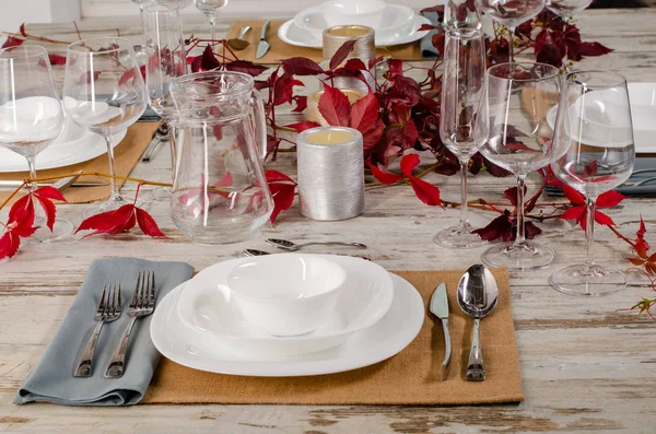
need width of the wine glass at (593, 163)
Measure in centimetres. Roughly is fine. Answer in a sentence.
Width-wise, the wine glass at (593, 163) comes in at 8 cm.
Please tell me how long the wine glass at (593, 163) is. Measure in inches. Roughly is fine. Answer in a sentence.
A ruler laid along the wine glass at (593, 163) would read about 9 in.
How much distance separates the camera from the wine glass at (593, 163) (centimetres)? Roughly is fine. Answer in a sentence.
In this image, the depth of the wine glass at (593, 163) is roughly 142 cm.
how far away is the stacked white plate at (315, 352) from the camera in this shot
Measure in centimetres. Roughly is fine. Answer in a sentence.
The stacked white plate at (315, 352) sits 133 cm from the camera.
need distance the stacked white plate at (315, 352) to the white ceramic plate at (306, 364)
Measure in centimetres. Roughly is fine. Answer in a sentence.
The straight-line distance between the stacked white plate at (315, 352) and the white ceramic plate at (306, 364) is 2 cm.
